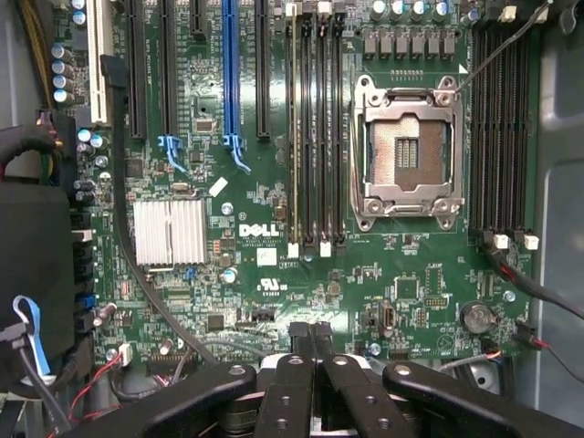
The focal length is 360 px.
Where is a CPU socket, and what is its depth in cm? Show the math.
Pixel: (406, 130)
Opposite edges: (405, 89), (407, 216)
Apparent size = √((407 − 405)² + (216 − 89)²) = 127 px
True size ≈ 8.4 cm
Depth = focal length × true size / apparent size = 360 × 8.4 / 127 = 23.8 cm
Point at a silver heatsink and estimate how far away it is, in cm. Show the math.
Pixel: (169, 227)
Opposite edges: (135, 233), (205, 231)
Apparent size = √((205 − 135)² + (233 − 231)²) = 70 px
True size ≈ 4.6 cm
Depth = focal length × true size / apparent size = 360 × 4.6 / 70 = 23.7 cm
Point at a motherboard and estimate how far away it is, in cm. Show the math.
Pixel: (317, 175)
Opposite edges: (79, 181), (533, 181)
Apparent size = 533 − 79 = 454 px
True size ≈ 30.5 cm
Depth = focal length × true size / apparent size = 360 × 30.5 / 454 = 24.2 cm
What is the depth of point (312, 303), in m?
0.248
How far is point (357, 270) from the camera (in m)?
0.247
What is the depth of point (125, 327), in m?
0.246
